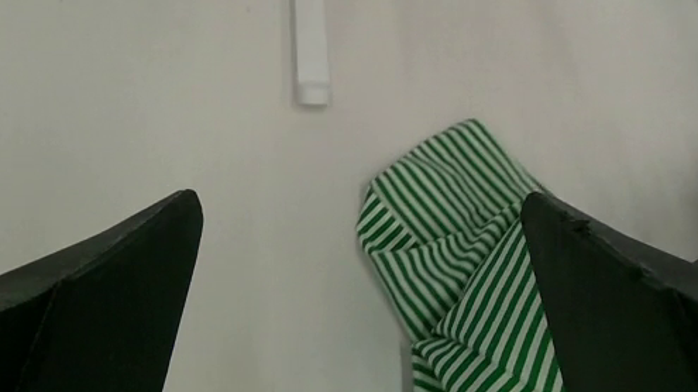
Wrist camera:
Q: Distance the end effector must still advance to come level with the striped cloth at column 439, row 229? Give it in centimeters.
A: 15.2 cm
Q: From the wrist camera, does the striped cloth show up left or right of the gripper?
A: right
